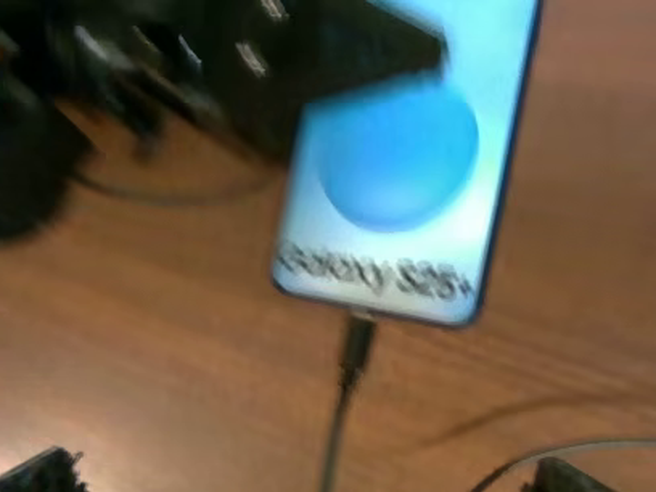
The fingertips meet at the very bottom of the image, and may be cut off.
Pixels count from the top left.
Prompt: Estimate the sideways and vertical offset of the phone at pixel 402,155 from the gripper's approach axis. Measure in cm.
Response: right 3.2 centimetres, up 3.8 centimetres

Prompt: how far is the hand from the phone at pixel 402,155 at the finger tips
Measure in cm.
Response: 12.0 centimetres

